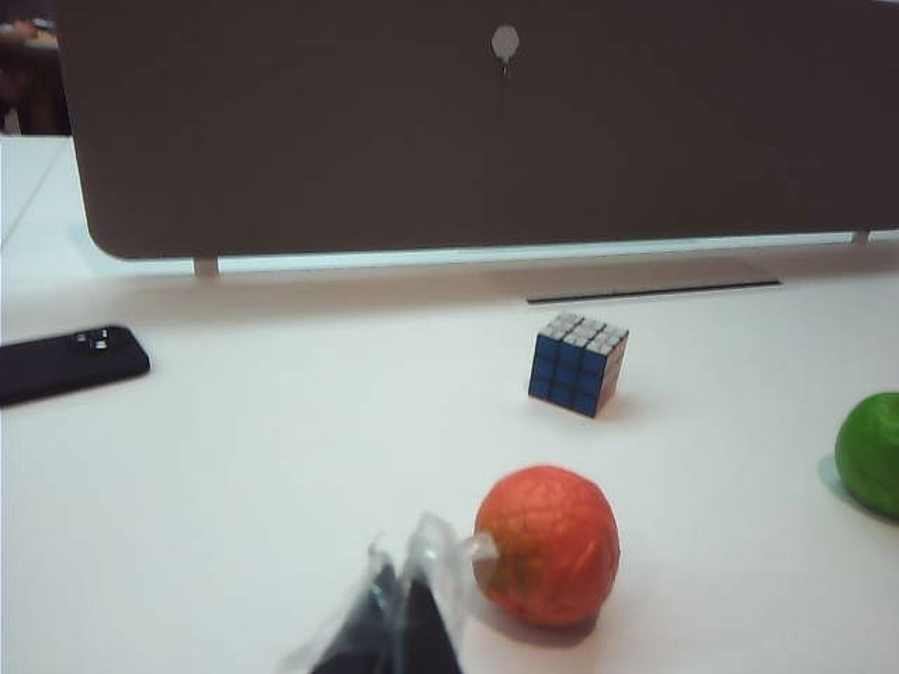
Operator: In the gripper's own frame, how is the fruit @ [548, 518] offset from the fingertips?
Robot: right by 4.7 cm, down by 13.3 cm and forward by 15.0 cm
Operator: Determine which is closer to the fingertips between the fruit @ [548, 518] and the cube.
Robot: fruit
